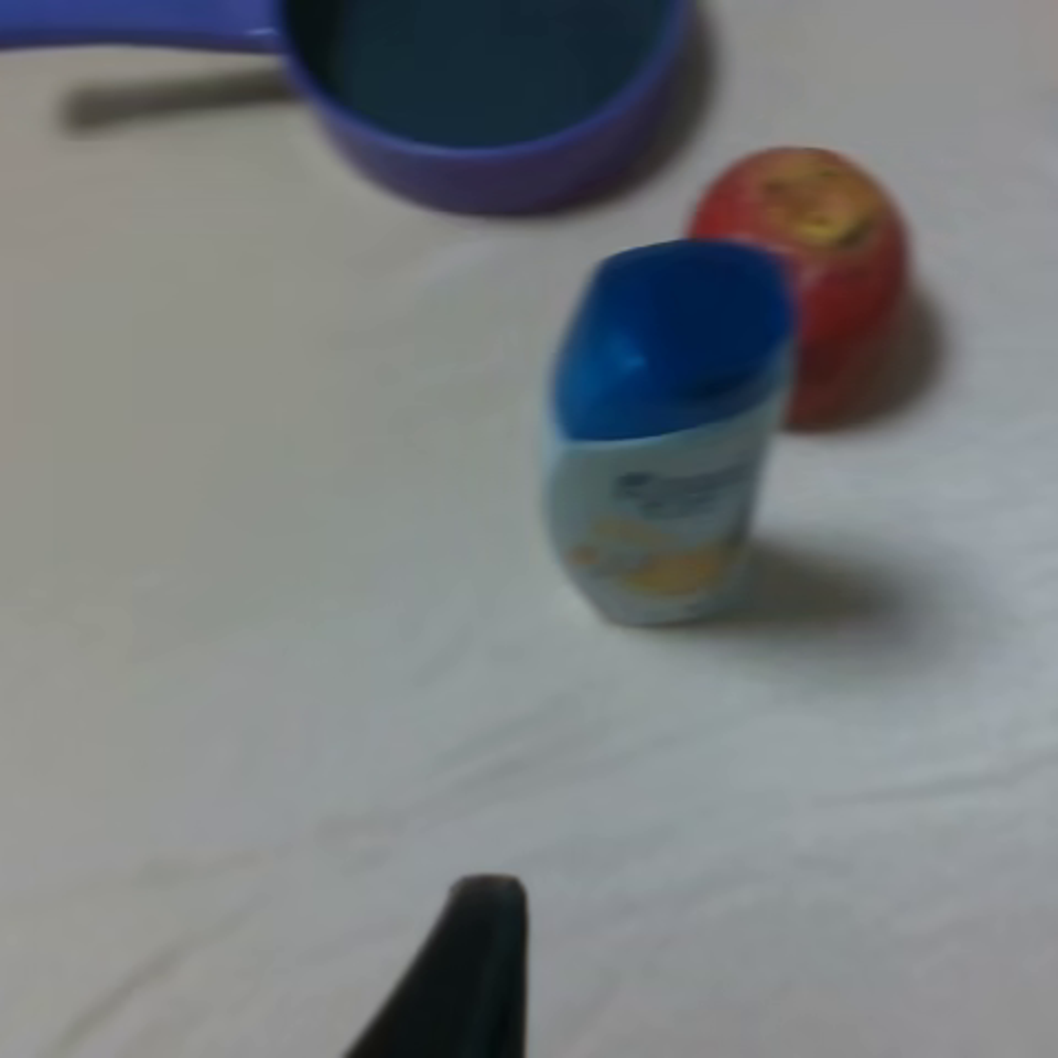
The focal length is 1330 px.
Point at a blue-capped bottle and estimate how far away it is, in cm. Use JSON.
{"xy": [666, 430], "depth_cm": 27.1}
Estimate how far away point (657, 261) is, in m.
0.260
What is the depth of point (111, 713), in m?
0.402
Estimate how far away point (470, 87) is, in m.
0.471
